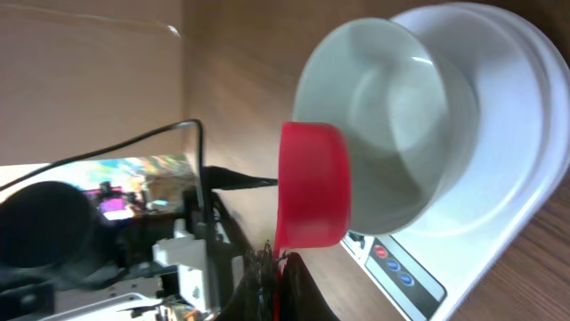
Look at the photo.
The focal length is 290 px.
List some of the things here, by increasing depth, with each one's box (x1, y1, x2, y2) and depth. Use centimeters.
- white kitchen scale: [341, 3, 570, 321]; 13.4 cm
- white cup: [293, 19, 477, 235]; 18.2 cm
- cardboard box: [0, 0, 183, 166]; 79.0 cm

